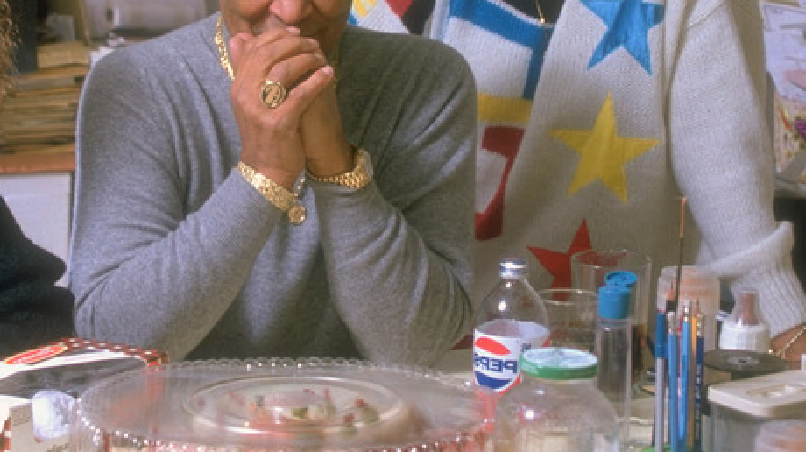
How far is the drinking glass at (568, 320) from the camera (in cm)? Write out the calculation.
Edge pixels: (570, 287), (570, 348)
Physical span: about 6.7 cm
Apparent span = 348 - 287 = 61 px
Focal length: about 1420 px
Depth = focal length * physical span / apparent span = 1420 * 6.7 / 61 = 156.0 cm
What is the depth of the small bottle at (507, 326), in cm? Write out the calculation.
Edge pixels: (524, 260), (477, 386)
Physical span: about 13.2 cm
Apparent span = sqrt((524 - 477)^2 + (386 - 260)^2) = 134 px
Depth = focal length * physical span / apparent span = 1420 * 13.2 / 134 = 139.9 cm
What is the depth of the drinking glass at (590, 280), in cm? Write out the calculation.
Edge pixels: (633, 251), (633, 381)
Physical span: about 15.0 cm
Apparent span = 381 - 251 = 130 px
Depth = focal length * physical span / apparent span = 1420 * 15.0 / 130 = 163.8 cm
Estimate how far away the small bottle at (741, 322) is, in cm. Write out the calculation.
Edge pixels: (745, 291), (745, 351)
Physical span: about 6.3 cm
Apparent span = 351 - 291 = 60 px
Depth = focal length * physical span / apparent span = 1420 * 6.3 / 60 = 149.1 cm
